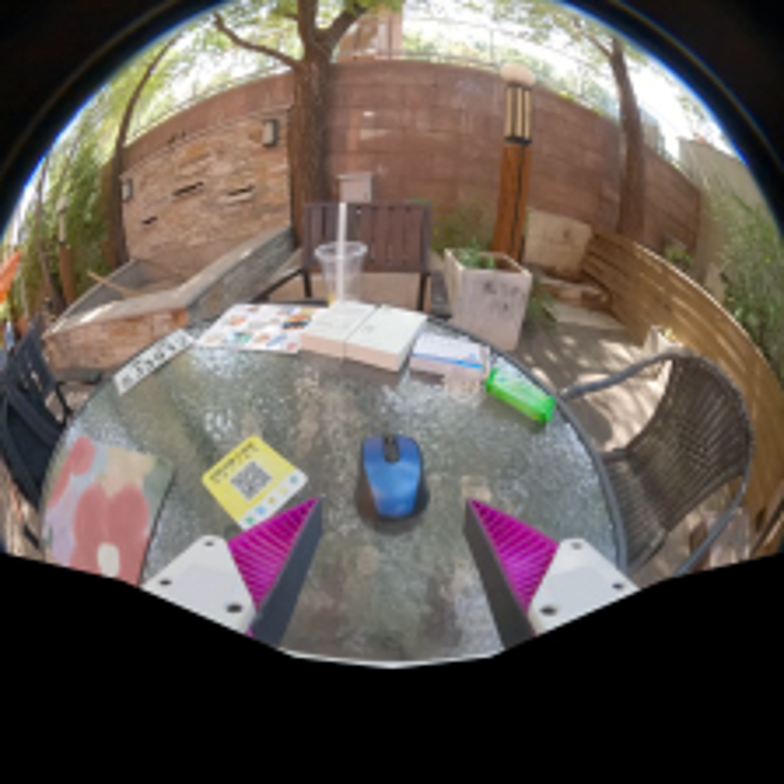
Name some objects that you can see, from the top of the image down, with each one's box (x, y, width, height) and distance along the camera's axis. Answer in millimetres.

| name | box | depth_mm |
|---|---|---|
| brown wooden chair | [252, 203, 196, 112] | 1001 |
| clear plastic cup | [315, 242, 53, 62] | 456 |
| white planter | [444, 248, 88, 102] | 1576 |
| sticker sheet | [196, 304, 126, 50] | 479 |
| green plastic case | [486, 368, 70, 56] | 336 |
| blue computer mouse | [357, 434, 70, 88] | 239 |
| yellow QR code card | [203, 438, 105, 90] | 264 |

